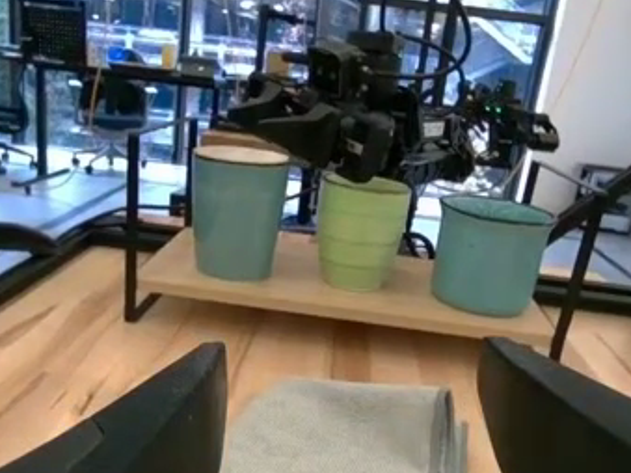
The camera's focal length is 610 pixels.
**Question:** image from the wrist: is it up or down to get on the cloth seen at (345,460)
Tell me briefly.
**Answer:** In the picture, down.

**Question:** How much farther forward along the gripper's axis is the cloth than the fingertips (m)? Tell me briefly.
**Answer:** 0.221 meters more.

